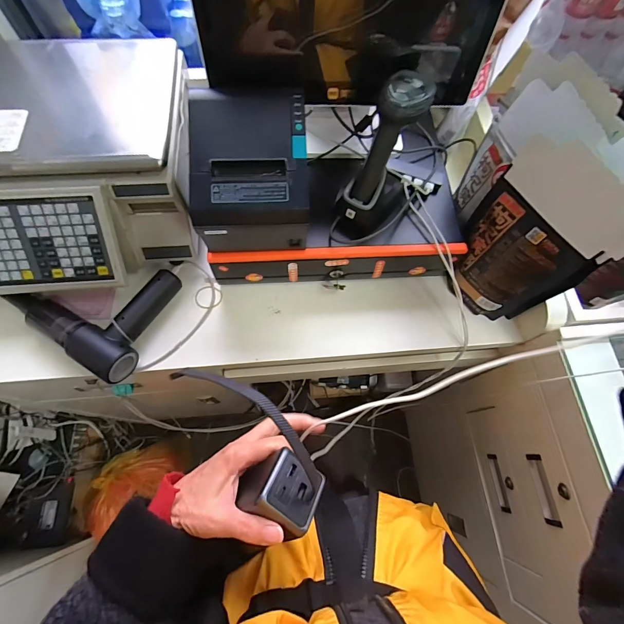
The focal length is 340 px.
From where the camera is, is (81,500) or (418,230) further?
(81,500)

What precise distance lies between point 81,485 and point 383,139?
1.24 m

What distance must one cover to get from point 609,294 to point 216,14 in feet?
3.23

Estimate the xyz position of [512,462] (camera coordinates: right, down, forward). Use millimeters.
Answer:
(376, 282, 644)

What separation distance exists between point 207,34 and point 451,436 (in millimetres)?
1128

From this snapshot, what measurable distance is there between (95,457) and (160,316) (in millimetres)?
819

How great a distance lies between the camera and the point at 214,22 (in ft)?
2.61

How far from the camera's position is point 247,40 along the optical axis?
79.5 centimetres

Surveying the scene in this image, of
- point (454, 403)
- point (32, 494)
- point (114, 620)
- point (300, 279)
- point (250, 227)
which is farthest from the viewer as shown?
point (32, 494)

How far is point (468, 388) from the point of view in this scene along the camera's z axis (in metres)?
0.78

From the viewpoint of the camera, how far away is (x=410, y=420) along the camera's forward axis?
126.8 cm

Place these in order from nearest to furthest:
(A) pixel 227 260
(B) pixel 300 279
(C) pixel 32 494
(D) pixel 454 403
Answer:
(A) pixel 227 260 → (B) pixel 300 279 → (D) pixel 454 403 → (C) pixel 32 494

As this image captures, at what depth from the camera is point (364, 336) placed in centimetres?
62.0

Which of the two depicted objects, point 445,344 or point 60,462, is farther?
point 60,462

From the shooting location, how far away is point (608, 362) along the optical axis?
1.666 feet

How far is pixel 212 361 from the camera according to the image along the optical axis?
1.804ft

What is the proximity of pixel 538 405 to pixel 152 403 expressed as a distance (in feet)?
2.99

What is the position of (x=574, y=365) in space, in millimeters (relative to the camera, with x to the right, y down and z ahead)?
(415, 85, 543)

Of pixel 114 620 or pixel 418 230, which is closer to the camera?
pixel 114 620

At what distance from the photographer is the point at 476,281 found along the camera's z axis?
1.812 feet

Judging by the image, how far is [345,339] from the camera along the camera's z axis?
618 mm

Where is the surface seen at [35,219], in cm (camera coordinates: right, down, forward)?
(-37.5, -12.6, 46.6)

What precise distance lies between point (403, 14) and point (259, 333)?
0.74 m
